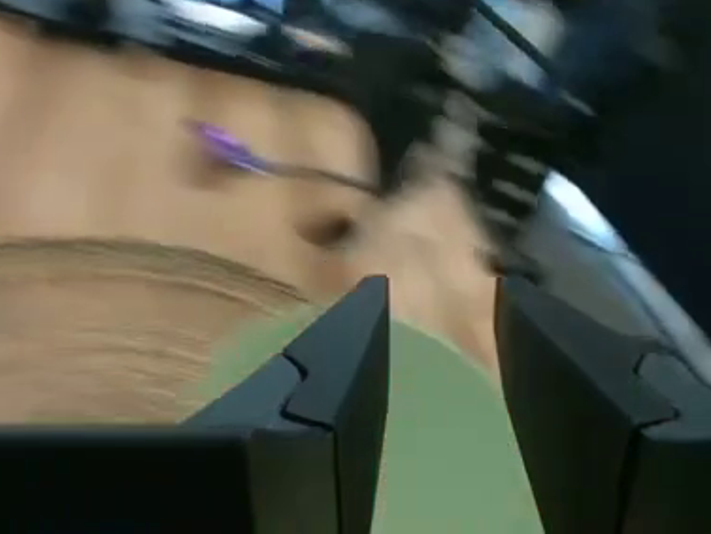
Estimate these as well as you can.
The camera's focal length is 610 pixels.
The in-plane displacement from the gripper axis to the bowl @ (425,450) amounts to 1 cm right and 15 cm down.
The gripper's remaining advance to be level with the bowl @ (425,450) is 13 cm.
